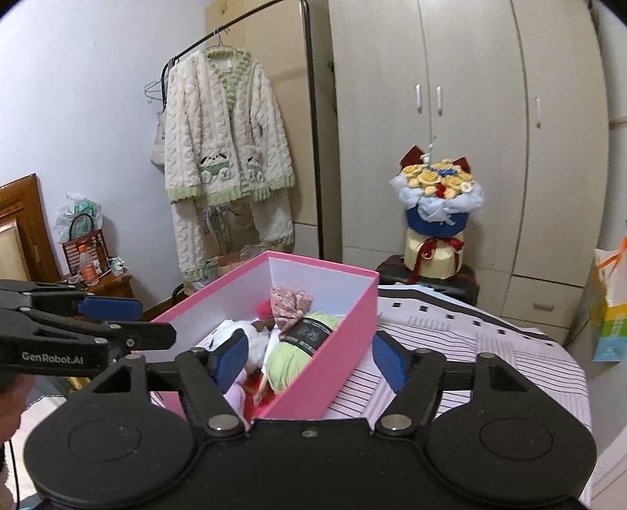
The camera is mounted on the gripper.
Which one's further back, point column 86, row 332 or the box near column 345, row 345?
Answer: The box near column 345, row 345.
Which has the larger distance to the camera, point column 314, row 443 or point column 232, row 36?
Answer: Point column 232, row 36.
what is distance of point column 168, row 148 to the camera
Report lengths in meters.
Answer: Roughly 0.908 metres.
